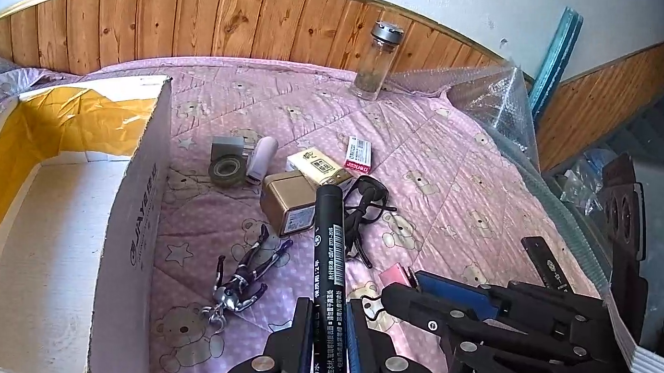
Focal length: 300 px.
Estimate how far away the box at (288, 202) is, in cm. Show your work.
Physical size ≈ 6.6 cm
Endpoints: (283, 172), (293, 233)
Apparent size = √((293 - 283)² + (233 - 172)²) = 62 px
Distance from the camera = focal length × physical size / apparent size = 300 × 6.6 / 62 = 31.9 cm
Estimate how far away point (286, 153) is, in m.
0.41
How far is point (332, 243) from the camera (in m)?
0.13
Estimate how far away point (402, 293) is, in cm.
14.5
